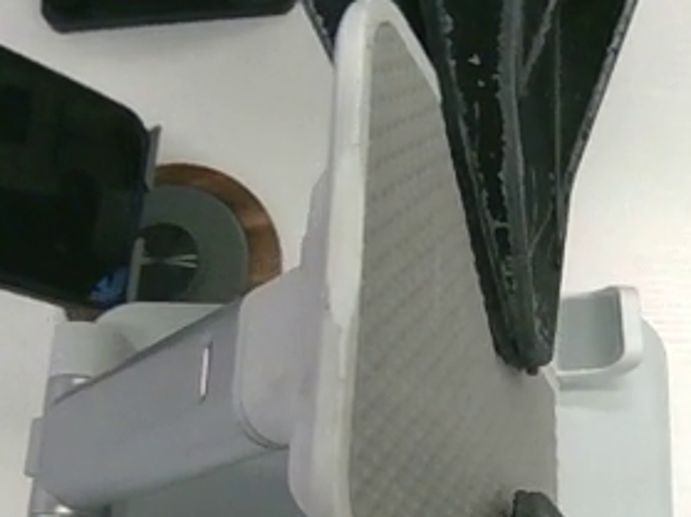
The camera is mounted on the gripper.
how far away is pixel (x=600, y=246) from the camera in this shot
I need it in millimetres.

approx. 434 millimetres

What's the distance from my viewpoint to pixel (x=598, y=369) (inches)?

approx. 7.3 inches

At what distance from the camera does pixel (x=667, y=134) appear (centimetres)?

approx. 44.5 centimetres

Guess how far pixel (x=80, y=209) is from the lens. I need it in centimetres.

approx. 37.5 centimetres

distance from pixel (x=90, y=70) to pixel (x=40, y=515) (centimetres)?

approx. 35.3 centimetres

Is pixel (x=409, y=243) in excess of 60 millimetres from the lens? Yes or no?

yes

